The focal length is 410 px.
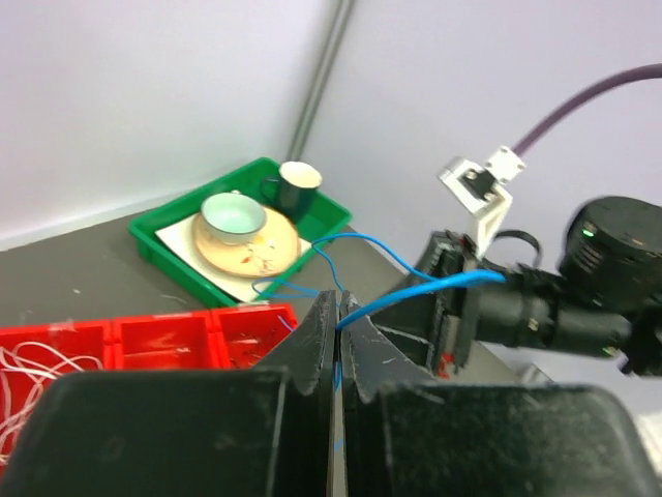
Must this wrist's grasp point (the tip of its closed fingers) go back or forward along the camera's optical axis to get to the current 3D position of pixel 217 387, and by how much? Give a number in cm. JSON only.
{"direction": "back", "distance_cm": 11.6}

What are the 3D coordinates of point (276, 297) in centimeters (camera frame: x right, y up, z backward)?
(-10.5, -8.5, -71.3)

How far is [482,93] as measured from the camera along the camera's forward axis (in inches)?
27.73

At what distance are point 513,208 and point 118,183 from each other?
2.329ft

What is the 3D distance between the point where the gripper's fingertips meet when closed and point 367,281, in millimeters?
685

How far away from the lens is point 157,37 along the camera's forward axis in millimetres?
594

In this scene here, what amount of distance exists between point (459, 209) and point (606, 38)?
352mm

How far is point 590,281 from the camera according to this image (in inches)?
10.08

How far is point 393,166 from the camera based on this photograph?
2.844 feet

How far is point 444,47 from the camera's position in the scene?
2.358 ft

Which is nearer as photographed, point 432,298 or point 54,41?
point 432,298

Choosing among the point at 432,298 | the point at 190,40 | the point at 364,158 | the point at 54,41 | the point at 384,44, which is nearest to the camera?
the point at 432,298

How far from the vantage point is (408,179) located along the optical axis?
33.67 inches

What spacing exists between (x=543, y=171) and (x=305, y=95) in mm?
540

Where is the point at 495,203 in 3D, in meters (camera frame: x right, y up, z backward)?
(0.111, 0.032, -0.279)

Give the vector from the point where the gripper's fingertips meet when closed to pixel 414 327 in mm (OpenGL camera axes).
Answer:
(59, -41, -161)

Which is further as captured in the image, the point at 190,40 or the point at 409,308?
the point at 190,40

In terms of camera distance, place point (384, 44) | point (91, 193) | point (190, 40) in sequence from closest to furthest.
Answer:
point (190, 40)
point (91, 193)
point (384, 44)

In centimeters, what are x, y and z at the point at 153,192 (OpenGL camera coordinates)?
(-35.6, 11.1, -78.3)

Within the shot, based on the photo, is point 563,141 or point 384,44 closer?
point 563,141

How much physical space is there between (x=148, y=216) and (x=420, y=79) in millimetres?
552

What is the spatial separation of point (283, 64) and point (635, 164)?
64.5 cm

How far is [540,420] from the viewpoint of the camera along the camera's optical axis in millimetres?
31

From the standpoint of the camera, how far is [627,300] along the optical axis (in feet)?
0.83

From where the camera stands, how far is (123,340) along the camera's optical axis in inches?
20.46

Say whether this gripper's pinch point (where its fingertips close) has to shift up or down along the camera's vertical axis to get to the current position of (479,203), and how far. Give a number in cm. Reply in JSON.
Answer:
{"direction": "up", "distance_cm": 5.1}

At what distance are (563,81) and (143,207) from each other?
0.75 metres
